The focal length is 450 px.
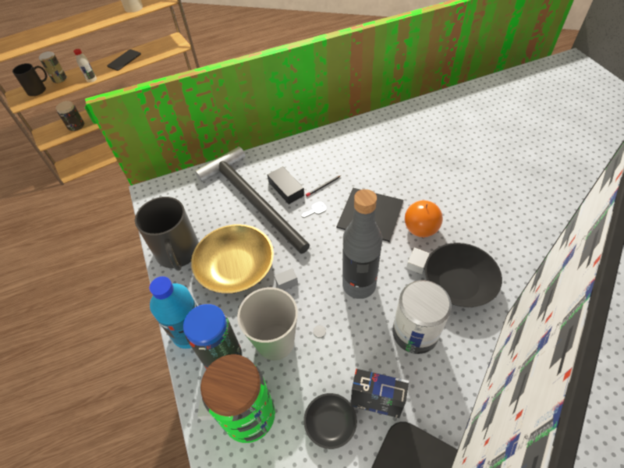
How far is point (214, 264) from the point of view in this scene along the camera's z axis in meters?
0.826

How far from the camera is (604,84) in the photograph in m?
1.086

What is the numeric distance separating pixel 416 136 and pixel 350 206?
0.256m

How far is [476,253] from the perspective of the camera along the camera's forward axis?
2.586 ft

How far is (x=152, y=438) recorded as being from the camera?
154.4 cm

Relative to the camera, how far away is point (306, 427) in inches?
25.10

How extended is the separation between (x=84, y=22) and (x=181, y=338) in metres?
1.799

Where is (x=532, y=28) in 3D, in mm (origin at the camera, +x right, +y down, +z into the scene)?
(577, -538, 1179)

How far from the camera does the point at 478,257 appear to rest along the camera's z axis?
2.582ft

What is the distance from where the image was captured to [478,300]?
29.42 inches

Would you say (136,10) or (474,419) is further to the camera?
(136,10)

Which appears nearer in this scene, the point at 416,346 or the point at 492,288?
the point at 416,346

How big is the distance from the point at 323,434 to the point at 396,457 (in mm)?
105

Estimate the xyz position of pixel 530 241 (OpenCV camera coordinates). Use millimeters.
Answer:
(402, 14, 828)

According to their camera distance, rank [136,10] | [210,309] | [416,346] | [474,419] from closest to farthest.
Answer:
[474,419], [210,309], [416,346], [136,10]

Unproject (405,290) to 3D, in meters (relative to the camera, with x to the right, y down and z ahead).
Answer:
(0.137, 0.082, 0.656)

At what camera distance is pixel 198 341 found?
23.78 inches

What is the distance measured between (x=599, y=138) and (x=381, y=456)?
820 millimetres

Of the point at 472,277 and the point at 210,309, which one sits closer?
the point at 210,309

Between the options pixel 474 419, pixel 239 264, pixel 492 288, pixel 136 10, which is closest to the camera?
pixel 474 419

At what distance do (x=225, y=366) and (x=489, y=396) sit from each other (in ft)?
1.004

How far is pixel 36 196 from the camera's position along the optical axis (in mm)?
2250

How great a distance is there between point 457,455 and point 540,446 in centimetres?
30.3
